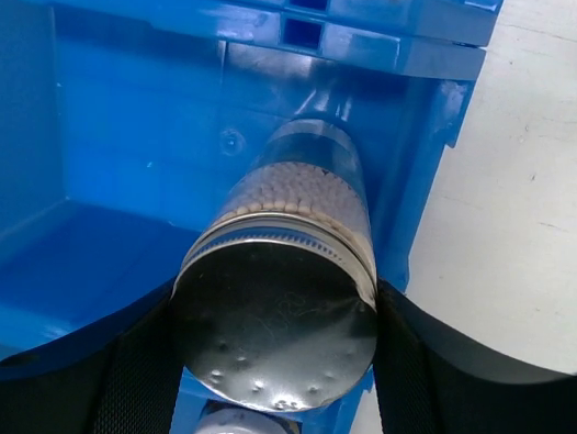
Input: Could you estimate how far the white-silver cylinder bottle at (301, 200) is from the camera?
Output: Approx. 0.133 meters.
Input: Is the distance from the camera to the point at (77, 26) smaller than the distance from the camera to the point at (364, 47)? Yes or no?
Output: No.
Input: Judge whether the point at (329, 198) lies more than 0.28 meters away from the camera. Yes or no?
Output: No.
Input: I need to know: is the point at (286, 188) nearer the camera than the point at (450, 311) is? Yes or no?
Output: Yes.
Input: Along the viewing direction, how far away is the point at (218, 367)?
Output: Approx. 0.123 meters.
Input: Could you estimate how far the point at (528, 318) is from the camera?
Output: Approx. 0.275 meters.
